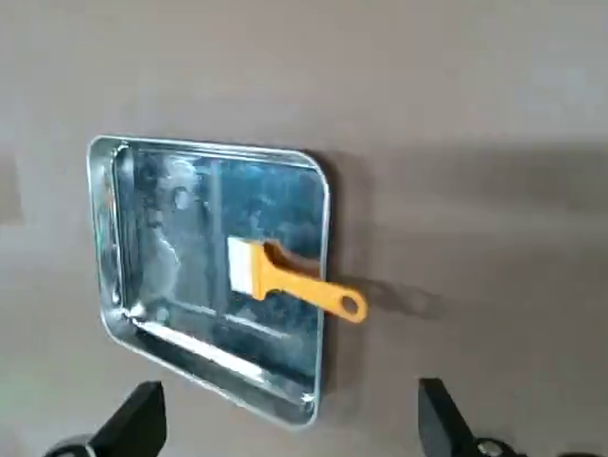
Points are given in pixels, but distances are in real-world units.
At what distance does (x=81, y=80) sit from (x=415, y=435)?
43.6 cm

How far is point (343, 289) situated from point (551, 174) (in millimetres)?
129

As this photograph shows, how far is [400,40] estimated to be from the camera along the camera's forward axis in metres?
0.245

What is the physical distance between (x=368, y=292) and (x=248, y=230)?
0.354 ft

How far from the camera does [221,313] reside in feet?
1.232

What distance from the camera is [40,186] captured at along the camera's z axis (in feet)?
1.701

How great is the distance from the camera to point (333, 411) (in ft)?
1.054

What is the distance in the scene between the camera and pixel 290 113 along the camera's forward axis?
29.8cm

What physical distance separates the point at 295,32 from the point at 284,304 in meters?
0.193

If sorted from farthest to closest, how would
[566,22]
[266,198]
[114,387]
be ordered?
[114,387] > [266,198] > [566,22]

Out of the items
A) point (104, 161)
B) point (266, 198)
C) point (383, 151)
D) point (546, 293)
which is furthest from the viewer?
point (104, 161)

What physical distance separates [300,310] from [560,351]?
0.561 feet

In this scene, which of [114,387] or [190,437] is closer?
[190,437]

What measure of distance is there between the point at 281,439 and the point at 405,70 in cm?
30.0

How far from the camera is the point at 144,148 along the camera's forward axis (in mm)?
390

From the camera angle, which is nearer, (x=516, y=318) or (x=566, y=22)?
(x=566, y=22)

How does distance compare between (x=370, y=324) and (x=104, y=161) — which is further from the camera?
(x=104, y=161)

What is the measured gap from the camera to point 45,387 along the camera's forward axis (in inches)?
24.08

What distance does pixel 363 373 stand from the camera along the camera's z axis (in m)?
0.300

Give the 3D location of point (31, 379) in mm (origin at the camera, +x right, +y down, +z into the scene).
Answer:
(-395, 220, 635)

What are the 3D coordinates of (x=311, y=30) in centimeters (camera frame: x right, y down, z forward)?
(0.5, -12.7, 27.7)

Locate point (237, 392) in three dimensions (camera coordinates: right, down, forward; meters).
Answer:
(-0.054, 0.135, 0.354)

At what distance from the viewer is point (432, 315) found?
0.863ft
